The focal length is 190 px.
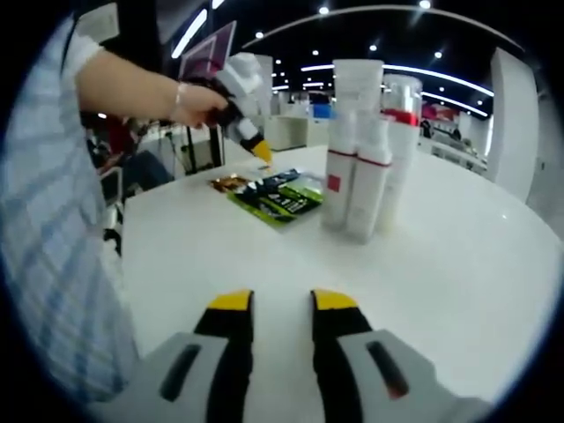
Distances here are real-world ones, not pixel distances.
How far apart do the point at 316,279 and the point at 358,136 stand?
12.2 cm

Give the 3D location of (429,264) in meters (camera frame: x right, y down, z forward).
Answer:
(0.145, 0.054, 0.134)

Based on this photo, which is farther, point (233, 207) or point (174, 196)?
point (174, 196)

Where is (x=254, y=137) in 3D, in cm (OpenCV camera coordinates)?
(-4.6, -11.5, 27.6)

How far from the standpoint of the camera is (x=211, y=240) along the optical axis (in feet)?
0.577

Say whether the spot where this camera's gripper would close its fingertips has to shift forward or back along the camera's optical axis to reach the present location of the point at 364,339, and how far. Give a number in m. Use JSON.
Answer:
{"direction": "back", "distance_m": 0.071}

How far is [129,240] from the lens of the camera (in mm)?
167

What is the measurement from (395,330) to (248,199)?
8.63 inches

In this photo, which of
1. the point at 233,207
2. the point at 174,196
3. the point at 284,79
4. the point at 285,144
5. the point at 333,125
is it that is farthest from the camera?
the point at 284,79

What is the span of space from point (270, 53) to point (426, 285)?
5188mm

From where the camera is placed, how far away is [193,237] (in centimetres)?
17.8

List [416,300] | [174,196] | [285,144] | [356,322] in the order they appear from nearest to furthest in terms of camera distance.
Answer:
[356,322] → [416,300] → [174,196] → [285,144]

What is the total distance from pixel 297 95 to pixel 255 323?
5491 millimetres

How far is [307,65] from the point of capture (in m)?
3.934

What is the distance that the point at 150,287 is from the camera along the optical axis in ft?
0.384

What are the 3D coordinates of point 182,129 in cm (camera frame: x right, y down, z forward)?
(-89.4, -71.7, 135.7)

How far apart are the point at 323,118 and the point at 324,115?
0.057 m

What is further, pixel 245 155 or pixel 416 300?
pixel 245 155

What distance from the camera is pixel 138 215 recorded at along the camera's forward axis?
0.706 ft

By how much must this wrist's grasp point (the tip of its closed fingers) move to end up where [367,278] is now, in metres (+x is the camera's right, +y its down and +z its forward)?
(0.058, 0.001, 0.004)

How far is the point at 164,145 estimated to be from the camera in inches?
47.69

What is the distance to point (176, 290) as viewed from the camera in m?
0.120

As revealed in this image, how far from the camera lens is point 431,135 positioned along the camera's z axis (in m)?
2.672

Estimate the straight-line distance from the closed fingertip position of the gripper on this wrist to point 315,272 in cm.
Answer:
2.1

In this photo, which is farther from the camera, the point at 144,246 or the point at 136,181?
the point at 136,181

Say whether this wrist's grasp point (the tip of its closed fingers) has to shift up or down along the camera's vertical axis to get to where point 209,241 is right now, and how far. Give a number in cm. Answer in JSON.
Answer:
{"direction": "up", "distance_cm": 2.4}

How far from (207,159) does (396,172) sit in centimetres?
194.0
